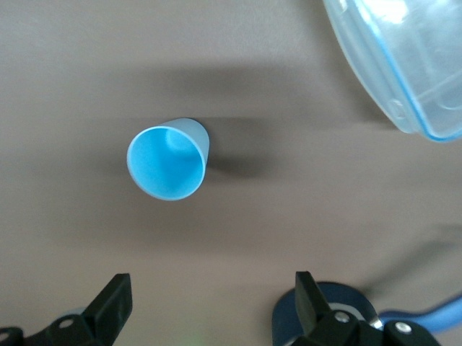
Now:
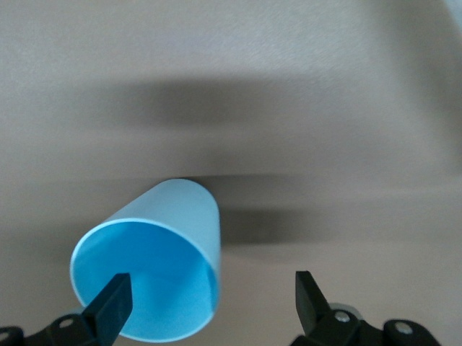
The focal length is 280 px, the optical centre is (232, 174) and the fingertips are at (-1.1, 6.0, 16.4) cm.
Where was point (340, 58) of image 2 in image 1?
[284, 45]
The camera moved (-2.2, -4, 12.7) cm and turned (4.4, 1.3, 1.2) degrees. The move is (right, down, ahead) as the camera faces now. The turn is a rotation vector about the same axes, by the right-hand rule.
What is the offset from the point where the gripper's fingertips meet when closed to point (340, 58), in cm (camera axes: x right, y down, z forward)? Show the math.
Same point in image 1: (284, 45)
Lens distortion: small
With the camera's turn undone = (284, 45) rotated by (-4.4, -1.3, -1.2) degrees = (274, 70)
Parallax in x = 274 - 340 = -66 px
Pixels from centre = 274 - 232 = 42 px
Depth = (focal length · move right - pixels from centre · move ahead) / parallax = (280 · (-2.2) - 42 · 12.7) / (-66) = (-616 - 533.4) / (-66) = -1149.4 / (-66) = 17.4 cm
Right of the camera = (x - centre x) · depth / focal length = (340 - 232) · 17.4 / 280 = 6.7 cm
Down from the camera = (y - centre y) · depth / focal length = (58 - 174) · 17.4 / 280 = -7.2 cm
Offset = (right, down, depth) - fingertips = (6.7, -7.2, 17.4) - (-1.1, 6.0, 16.4) = (7.8, -13.2, 1.0) cm
Between the fingers? no
